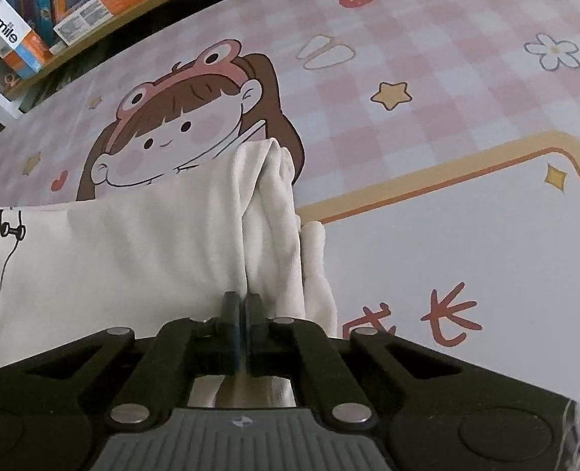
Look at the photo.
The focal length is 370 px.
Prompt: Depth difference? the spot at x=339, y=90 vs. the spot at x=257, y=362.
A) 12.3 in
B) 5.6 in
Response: B)

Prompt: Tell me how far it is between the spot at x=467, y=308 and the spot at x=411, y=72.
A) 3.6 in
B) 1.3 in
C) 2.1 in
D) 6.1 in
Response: D)

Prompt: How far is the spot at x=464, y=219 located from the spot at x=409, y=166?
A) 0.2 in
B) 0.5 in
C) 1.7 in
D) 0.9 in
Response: C)

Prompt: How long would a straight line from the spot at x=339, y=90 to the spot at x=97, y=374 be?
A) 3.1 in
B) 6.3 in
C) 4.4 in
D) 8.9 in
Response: D)

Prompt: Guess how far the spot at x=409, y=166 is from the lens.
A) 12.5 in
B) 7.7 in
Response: B)

